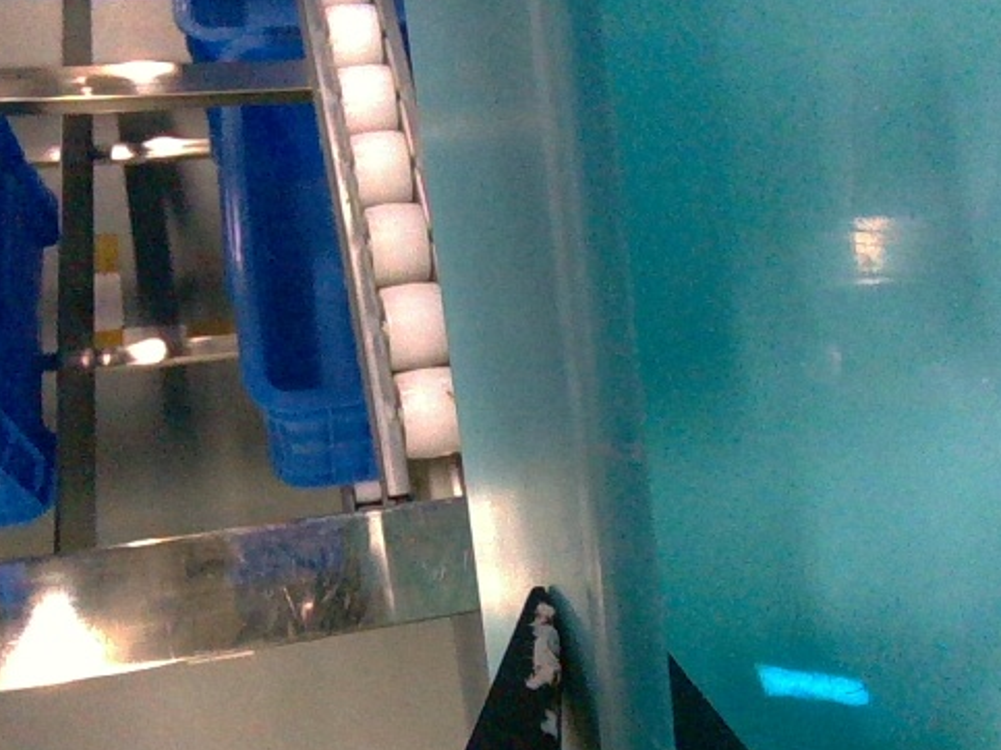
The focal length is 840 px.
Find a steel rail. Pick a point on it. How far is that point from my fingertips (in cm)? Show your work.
Where the fingertips would meet: at (572, 619), depth ≈ 10.0 cm
Steel rail: at (133, 608), depth ≈ 24.8 cm
Ahead = object depth - fingertip depth = 24.8 - 10.0 = 14.8 cm
Right of the fingertips ≈ -11.6 cm
Down from the fingertips ≈ 3.0 cm
Total distance = √(ahead² + right² + down²) = √(14.8² + (-11.6)² + 3.0²) = 19.0 cm
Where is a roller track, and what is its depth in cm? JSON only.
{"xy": [382, 185], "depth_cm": 32.5}
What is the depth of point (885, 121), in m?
0.18
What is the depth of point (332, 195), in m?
0.34
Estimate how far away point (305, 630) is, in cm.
25.5
